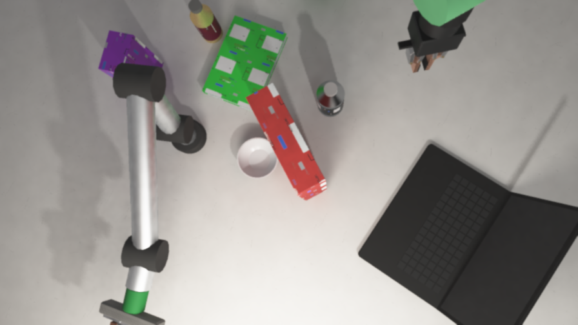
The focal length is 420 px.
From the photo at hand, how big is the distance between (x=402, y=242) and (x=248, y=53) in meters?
0.608

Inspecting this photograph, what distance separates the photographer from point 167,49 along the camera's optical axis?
112.9 cm

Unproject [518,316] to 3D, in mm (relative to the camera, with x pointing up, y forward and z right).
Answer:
(-290, 792, 433)

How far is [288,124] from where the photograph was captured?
768 mm

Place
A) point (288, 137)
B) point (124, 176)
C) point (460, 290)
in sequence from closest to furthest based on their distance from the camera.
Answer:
point (288, 137) → point (460, 290) → point (124, 176)

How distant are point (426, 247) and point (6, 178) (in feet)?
3.613

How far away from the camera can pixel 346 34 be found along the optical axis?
1086 millimetres

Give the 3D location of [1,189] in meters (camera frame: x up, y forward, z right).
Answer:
(-0.072, 1.124, -0.770)

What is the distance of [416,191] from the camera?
1.008 meters

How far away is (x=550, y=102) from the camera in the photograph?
3.331 feet

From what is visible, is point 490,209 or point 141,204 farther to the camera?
point 490,209

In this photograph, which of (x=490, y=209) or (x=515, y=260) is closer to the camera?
(x=515, y=260)

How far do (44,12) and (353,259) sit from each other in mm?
1080

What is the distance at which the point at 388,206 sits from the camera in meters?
1.021

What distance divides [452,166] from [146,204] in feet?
2.300

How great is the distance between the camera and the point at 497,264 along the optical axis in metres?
0.898

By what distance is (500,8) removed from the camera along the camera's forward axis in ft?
3.464

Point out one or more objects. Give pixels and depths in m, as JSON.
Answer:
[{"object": "bottle", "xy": [330, 98], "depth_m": 0.952}, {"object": "box", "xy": [287, 142], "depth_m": 0.764}, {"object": "book", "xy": [244, 62], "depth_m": 1.077}]
